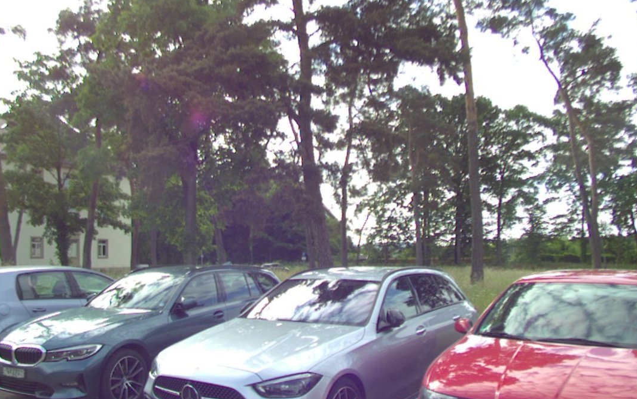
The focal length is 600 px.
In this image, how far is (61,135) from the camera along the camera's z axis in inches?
1301

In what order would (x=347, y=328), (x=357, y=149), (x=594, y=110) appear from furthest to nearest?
(x=594, y=110), (x=357, y=149), (x=347, y=328)

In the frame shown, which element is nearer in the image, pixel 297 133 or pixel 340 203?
pixel 297 133

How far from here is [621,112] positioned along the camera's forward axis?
166 feet

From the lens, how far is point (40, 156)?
1257 inches

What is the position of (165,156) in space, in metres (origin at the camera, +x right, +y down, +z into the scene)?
(-2.95, -0.81, 11.28)

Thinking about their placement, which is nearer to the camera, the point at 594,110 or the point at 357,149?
the point at 357,149

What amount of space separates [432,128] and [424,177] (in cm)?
519

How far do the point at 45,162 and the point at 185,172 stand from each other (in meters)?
23.4

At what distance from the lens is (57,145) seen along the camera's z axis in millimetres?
33466

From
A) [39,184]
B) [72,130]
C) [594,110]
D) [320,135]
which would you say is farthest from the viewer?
[594,110]

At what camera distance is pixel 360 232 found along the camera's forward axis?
2249 inches

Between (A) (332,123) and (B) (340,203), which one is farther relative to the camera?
(B) (340,203)

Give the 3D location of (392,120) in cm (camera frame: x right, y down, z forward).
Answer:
(171, -182, 1480)

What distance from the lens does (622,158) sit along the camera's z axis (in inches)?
2121

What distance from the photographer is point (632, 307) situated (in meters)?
6.24

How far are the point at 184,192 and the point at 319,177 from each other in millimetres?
15871

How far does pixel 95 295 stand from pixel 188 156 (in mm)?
4633

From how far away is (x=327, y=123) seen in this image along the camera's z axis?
13380 mm

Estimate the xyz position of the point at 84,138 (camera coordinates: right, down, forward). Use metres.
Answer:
(-13.04, -3.34, 32.22)

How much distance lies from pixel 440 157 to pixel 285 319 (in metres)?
48.3

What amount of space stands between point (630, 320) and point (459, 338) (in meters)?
2.31

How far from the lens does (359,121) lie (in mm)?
14208
